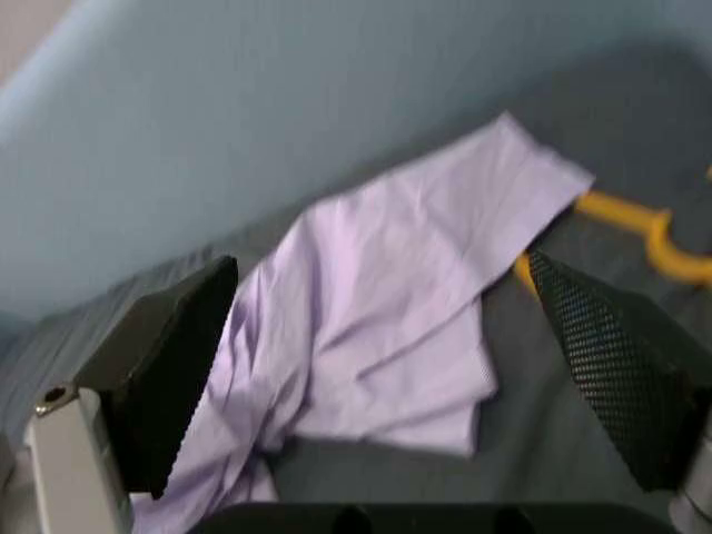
Where along the depth axis is the spot at (x=131, y=343), counting from the camera in mm?
81
distance from camera to the spot at (x=593, y=325) in mm?
91
Between the spot at (x=131, y=343) and the spot at (x=595, y=367), what's the distance in mm?
112
Determine whether the spot at (x=656, y=451) is positioned at a distance of less than 45 millimetres from the camera.
no
